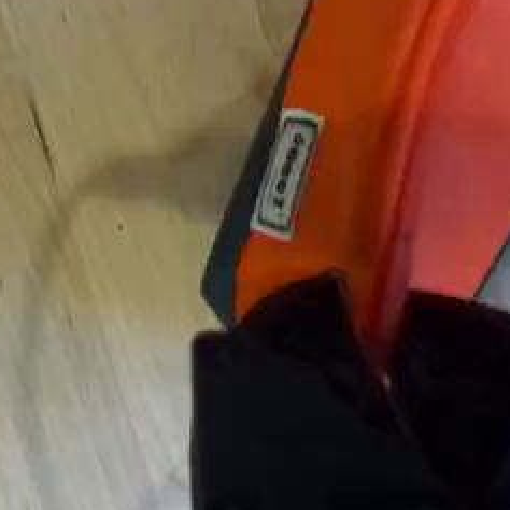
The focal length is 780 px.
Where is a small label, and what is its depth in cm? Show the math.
Pixel: (293, 173)
Edges: (268, 236), (304, 110)
Size in the image = √((304 − 268)² + (236 − 110)²) = 131 px
True size ≈ 3.8 cm
Distance from the camera = focal length × true size / size in the image = 780 × 3.8 / 131 = 22.6 cm
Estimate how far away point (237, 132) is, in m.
0.278
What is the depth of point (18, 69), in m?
0.297
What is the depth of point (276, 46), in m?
0.274
